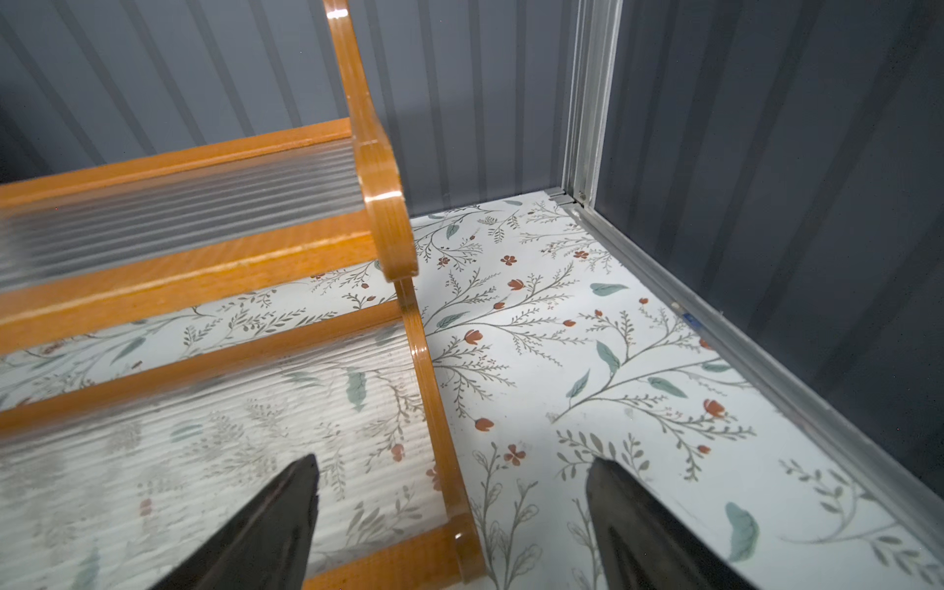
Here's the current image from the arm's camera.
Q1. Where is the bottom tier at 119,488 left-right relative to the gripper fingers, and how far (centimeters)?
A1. left by 21.5 centimeters

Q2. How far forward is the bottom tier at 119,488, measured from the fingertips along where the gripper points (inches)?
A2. ~2.8 inches

